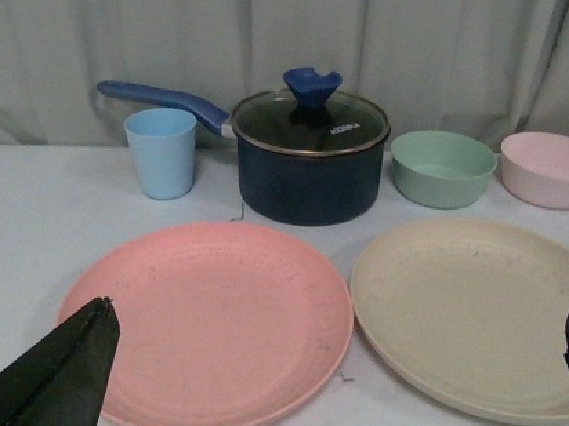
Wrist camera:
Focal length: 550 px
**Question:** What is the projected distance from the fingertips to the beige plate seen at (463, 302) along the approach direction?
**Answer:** 28.0 cm

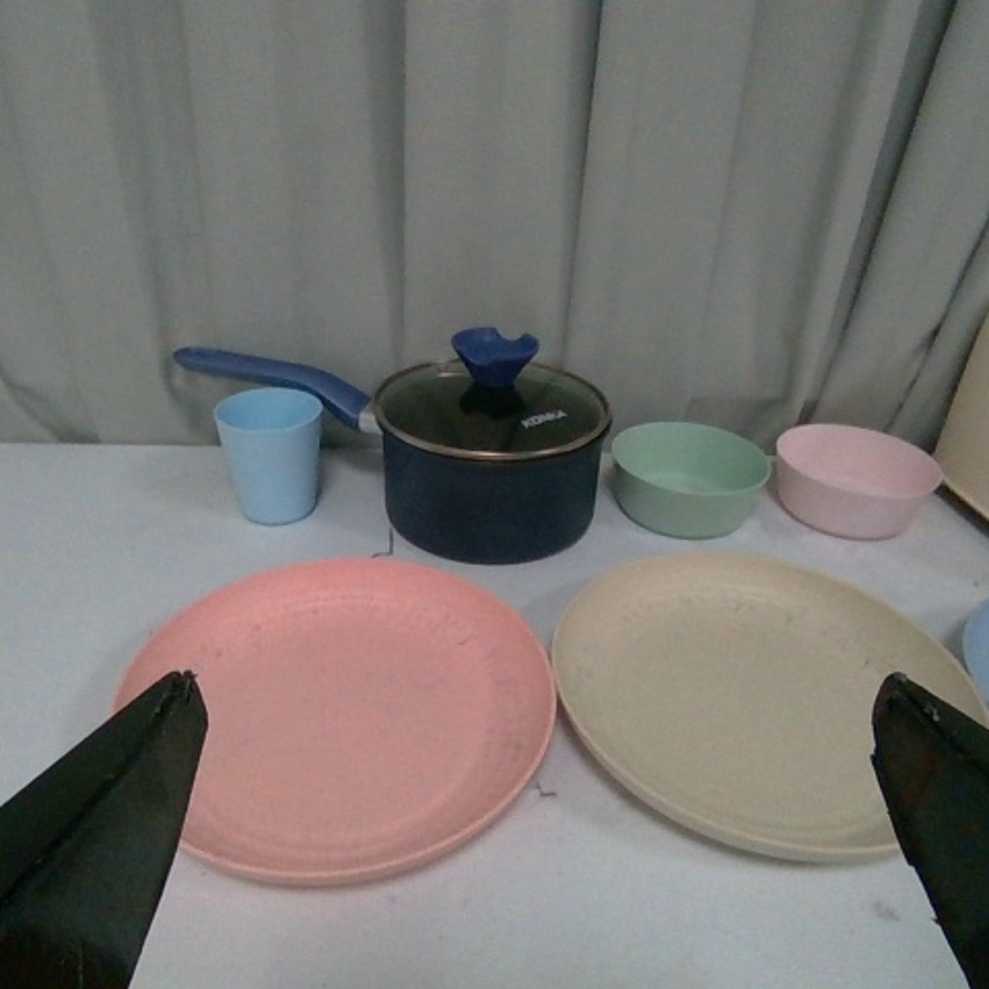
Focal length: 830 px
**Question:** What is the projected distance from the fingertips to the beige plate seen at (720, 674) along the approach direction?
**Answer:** 28.3 cm

